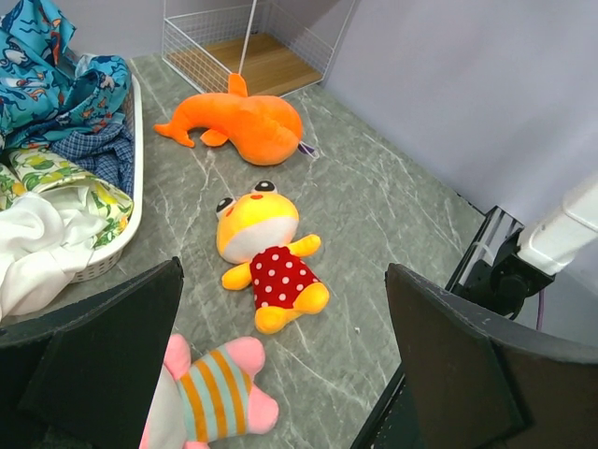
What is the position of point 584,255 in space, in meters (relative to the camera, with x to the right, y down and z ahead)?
(0.582, 0.059, 0.734)

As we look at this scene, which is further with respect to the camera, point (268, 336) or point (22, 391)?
point (268, 336)

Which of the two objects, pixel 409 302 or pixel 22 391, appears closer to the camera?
pixel 22 391

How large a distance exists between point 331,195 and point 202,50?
0.376 m

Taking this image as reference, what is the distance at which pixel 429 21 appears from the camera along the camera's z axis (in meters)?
0.679

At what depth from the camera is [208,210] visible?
543 mm

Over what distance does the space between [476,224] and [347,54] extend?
458mm

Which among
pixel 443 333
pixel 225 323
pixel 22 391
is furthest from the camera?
pixel 225 323

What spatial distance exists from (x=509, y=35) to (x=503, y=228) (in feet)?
1.187

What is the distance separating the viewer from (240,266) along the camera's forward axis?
0.470 m

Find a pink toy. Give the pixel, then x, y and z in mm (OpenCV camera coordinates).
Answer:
(209, 398), at (-82, 160, 338)

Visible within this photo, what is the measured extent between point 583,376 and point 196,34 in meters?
0.849

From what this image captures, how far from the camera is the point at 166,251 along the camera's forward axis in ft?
1.583

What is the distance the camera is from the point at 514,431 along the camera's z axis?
0.212 ft

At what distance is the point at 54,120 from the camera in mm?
416

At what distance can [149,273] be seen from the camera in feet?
0.407

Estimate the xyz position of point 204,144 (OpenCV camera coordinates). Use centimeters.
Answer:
(-15.8, -13.9, 61.7)

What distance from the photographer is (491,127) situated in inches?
27.98
